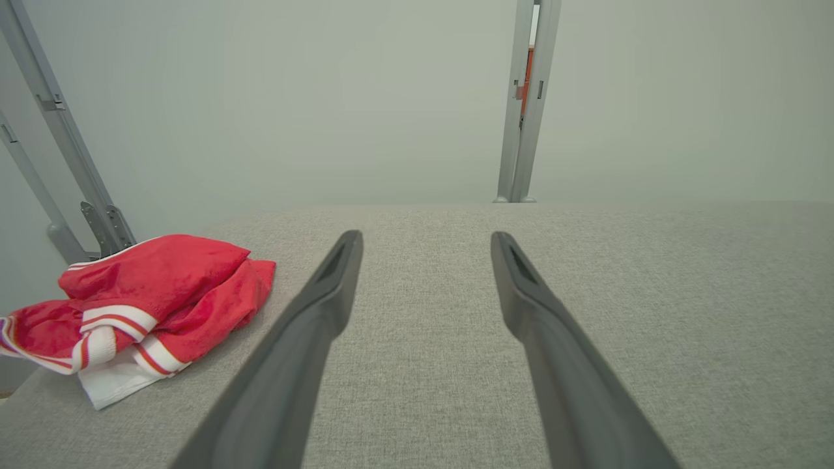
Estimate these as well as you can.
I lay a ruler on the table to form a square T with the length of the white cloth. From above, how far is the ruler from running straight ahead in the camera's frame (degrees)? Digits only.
34
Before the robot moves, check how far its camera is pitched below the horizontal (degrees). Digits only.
32
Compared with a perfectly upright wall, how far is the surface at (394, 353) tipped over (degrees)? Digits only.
90
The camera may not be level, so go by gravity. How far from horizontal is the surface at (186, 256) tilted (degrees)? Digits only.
23
